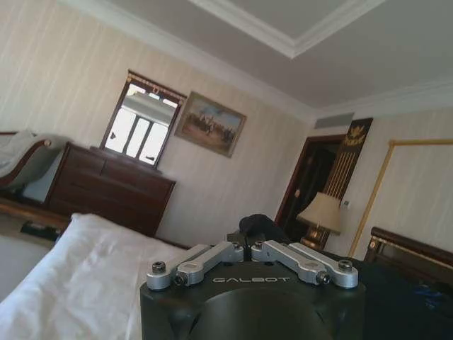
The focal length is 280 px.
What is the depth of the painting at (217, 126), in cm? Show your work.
Actual size ≈ 77.9 cm
Edges: (183, 112), (238, 135)
Size in the image = √((238 - 183)² + (135 - 112)²) = 60 px
Depth = focal length · actual size / size in the image = 280 · 77.9 / 60 = 363.5 cm
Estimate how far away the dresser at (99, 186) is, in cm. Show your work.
Actual size ≈ 113.0 cm
Edges: (55, 175), (166, 203)
Size in the image = √((166 - 55)² + (203 - 175)²) = 114 px
Depth = focal length · actual size / size in the image = 280 · 113.0 / 114 = 277.5 cm
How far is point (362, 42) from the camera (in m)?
2.188
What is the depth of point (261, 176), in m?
3.857
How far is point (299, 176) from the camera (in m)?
3.856
